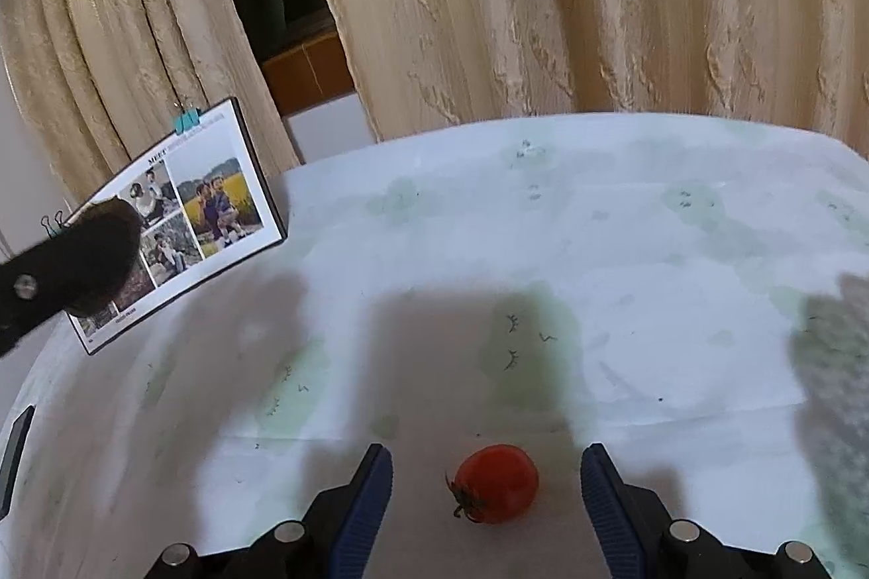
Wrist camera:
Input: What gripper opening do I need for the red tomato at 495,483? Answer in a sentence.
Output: The real width of the red tomato at 495,483 is roughly 2.7 cm.
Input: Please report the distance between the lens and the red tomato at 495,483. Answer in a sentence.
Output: Seen from the camera, the red tomato at 495,483 lies at a depth of 12.1 cm.
